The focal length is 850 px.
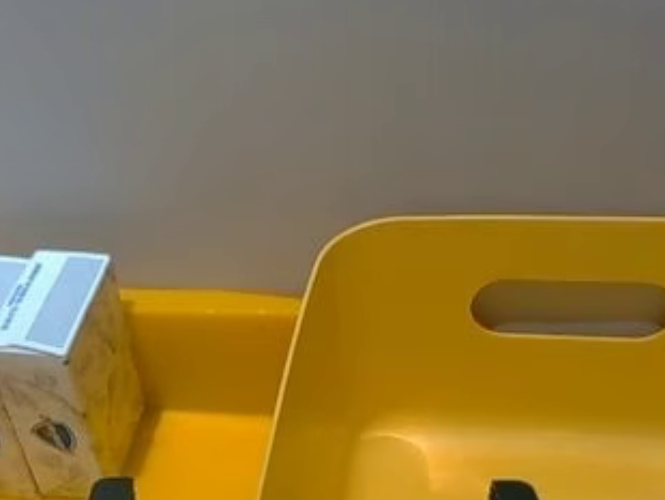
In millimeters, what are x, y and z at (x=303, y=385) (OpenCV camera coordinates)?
(-10, 48, 298)

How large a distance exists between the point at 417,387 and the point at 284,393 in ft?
0.42

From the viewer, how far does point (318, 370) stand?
1.052 ft

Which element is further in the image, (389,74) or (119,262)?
(119,262)

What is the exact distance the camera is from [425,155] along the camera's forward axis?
330mm

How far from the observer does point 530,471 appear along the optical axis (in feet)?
1.25

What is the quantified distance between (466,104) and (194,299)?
150 mm

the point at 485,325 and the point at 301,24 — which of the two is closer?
the point at 301,24

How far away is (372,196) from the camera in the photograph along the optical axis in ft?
1.13

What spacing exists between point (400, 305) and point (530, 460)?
9.9cm

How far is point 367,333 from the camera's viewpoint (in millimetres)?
364

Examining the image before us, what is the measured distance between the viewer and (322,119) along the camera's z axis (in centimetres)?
32.6

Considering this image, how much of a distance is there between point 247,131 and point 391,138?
0.06m

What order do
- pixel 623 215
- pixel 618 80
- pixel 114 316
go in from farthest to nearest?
pixel 114 316
pixel 623 215
pixel 618 80

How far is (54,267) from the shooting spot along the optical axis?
34.9cm

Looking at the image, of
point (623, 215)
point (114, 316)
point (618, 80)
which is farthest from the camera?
point (114, 316)

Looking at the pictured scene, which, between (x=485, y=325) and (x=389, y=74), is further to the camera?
(x=485, y=325)

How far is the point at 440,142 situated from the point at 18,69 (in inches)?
6.54

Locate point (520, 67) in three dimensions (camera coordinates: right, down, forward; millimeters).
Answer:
(64, -62, 303)

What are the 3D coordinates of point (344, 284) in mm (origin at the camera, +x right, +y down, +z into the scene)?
(4, 14, 343)

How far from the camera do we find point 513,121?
317 mm

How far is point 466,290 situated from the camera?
0.35 m

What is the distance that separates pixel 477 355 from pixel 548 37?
0.461ft
